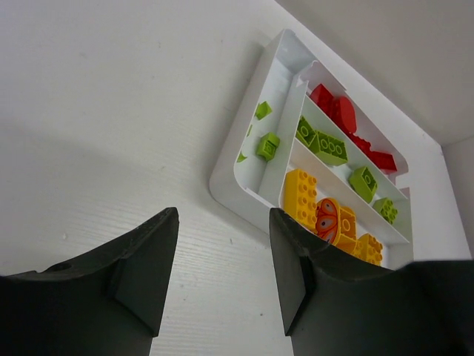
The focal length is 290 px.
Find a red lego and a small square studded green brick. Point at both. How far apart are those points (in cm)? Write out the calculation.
Red lego: at (321, 96), depth: about 41.3 cm
Small square studded green brick: at (363, 182), depth: about 41.4 cm
Offset across the image: about 13.6 cm
Depth offset = 41.4 - 41.3 = 0.1 cm
Straight-line distance = sqrt(offset across the image^2 + depth offset^2) = sqrt(13.6^2 + 0.1^2) = 13.6 cm
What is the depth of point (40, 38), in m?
0.226
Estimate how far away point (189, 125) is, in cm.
28.8
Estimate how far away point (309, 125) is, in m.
0.368
